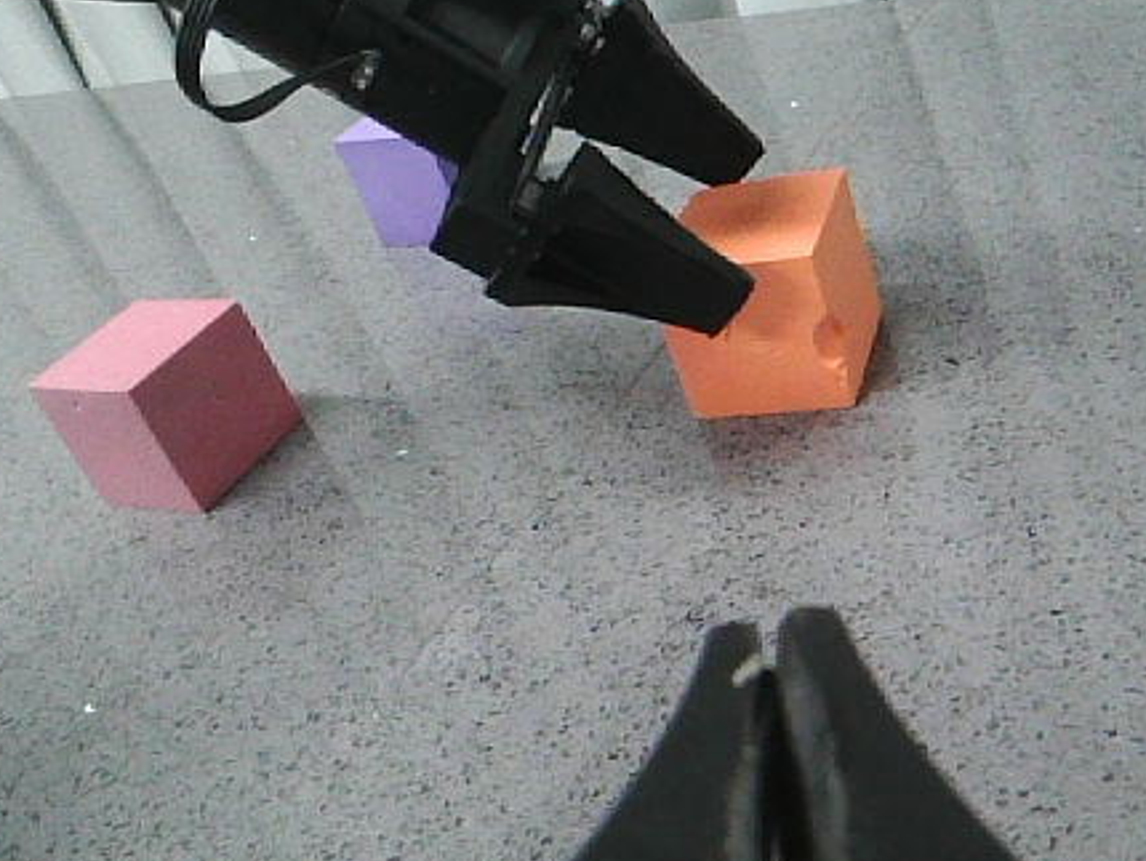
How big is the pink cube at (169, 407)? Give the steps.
True span: about 8.1 cm
Endpoints: (81, 466), (263, 345)
Span in the image = sqrt((263 - 81)^2 + (466 - 345)^2) = 219 px
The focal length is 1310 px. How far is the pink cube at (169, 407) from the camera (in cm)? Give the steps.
Distance = focal length * true span / span in the image = 1310 * 8.1 / 219 = 48.5 cm
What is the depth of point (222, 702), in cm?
40.2
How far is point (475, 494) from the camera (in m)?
0.458
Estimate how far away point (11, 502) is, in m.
0.542
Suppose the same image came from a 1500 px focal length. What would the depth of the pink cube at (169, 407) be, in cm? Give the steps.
Distance = focal length * true span / span in the image = 1500 * 8.1 / 219 = 55.5 cm
